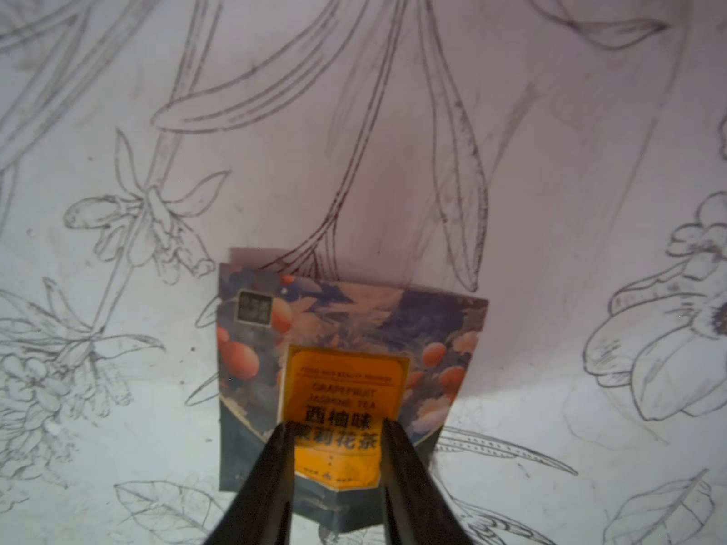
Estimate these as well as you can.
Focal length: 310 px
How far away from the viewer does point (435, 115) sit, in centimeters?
7.8 centimeters or so.
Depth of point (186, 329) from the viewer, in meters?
Estimated at 0.092 meters.
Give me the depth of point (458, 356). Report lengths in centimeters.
Point (458, 356) sits about 10.0 centimeters away.
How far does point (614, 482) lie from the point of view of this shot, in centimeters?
13.0 centimeters.
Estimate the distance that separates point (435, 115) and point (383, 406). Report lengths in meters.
Around 0.077 meters, point to point.
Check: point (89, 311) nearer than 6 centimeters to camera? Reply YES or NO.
NO
